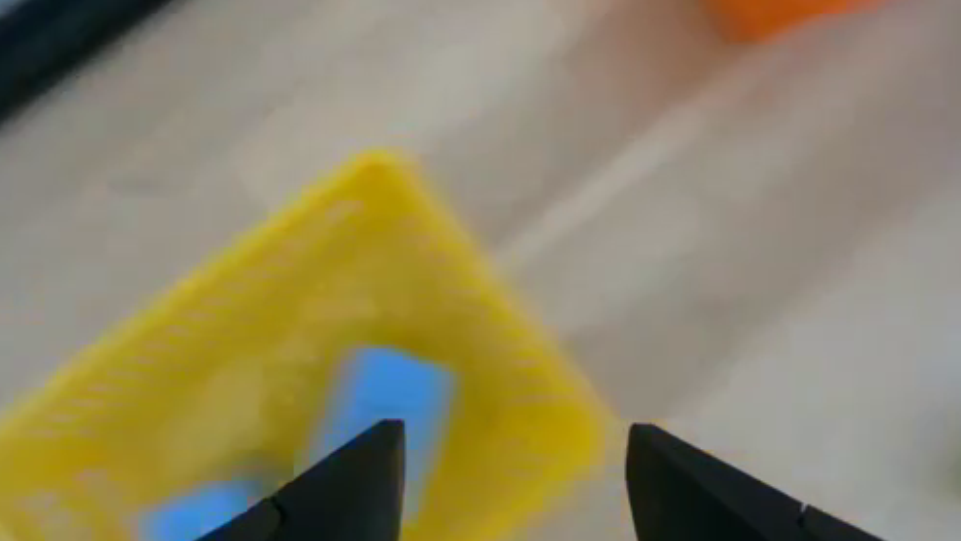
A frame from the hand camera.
Is the arm lined up on the light blue block at column 395, row 388, give or take 2 centimetres?
Answer: No
Would the gripper still be short of the yellow tray at column 183, row 407 after advancing 8 centimetres in the direction it points?
Answer: Yes
What's the camera's distance to the light blue block at column 395, row 388?
Answer: Roughly 18.6 centimetres
Does the yellow tray at column 183, row 407 appear on the right-hand side relative to the gripper?
Answer: No
